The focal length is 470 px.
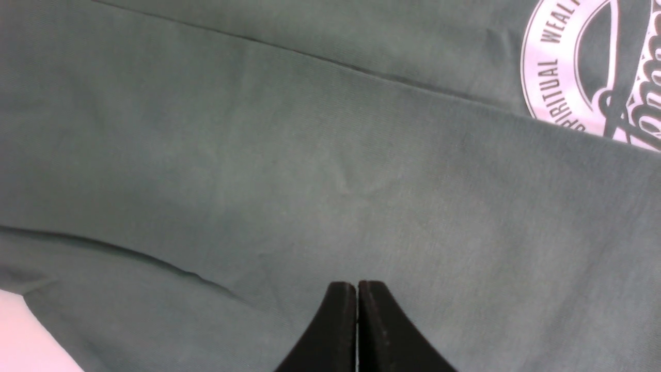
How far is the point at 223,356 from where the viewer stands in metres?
0.206

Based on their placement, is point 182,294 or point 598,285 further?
point 182,294

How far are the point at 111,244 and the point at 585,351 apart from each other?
0.199m

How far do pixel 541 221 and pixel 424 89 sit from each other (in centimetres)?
6.3

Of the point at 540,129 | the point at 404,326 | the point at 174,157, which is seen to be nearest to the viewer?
the point at 404,326

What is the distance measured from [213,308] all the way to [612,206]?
0.160m

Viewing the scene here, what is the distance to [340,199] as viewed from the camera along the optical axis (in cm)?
18.3

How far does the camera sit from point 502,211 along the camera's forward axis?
0.168 metres

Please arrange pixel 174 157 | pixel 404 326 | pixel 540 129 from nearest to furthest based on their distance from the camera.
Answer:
pixel 404 326 < pixel 540 129 < pixel 174 157

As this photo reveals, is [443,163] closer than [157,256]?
Yes

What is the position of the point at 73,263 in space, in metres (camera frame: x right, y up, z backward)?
(-0.125, -0.032, -0.220)

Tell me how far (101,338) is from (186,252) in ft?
0.212

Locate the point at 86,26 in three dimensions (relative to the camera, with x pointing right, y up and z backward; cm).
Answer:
(-11.1, 7.4, -20.6)

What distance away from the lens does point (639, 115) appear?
156 millimetres

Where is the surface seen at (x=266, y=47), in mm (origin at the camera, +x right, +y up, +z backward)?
(-29, 58, -184)

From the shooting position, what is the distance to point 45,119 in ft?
0.713

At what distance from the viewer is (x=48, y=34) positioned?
0.697ft

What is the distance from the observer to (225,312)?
0.202 m

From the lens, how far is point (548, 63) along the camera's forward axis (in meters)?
0.162

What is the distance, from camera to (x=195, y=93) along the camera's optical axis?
0.194 m

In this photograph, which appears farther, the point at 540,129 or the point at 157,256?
the point at 157,256

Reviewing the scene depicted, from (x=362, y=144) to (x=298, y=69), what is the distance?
3.8cm

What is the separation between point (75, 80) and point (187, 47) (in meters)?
0.059
